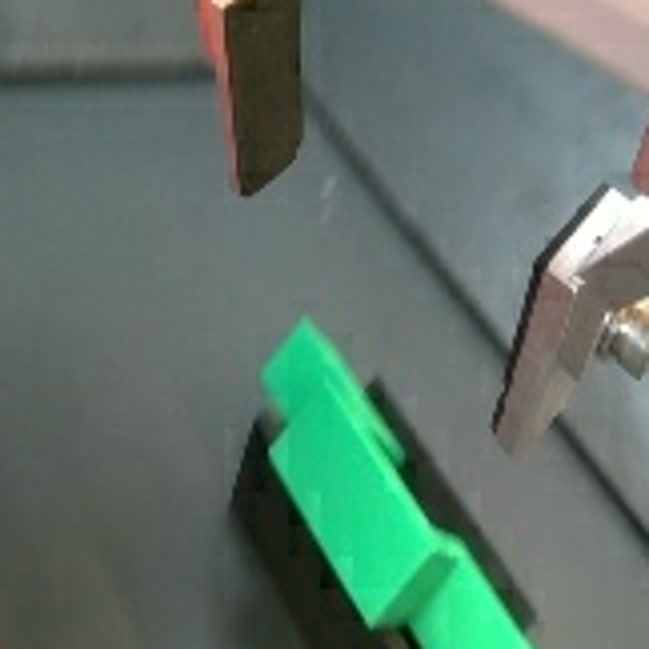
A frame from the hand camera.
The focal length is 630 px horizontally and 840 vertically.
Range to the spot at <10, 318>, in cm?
31.6 centimetres
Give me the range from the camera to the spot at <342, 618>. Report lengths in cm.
24.7 centimetres
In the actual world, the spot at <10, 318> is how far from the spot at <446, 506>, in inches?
8.9 inches
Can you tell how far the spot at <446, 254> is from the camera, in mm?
476 millimetres
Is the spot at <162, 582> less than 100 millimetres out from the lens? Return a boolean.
False
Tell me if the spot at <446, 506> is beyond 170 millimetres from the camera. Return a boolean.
True
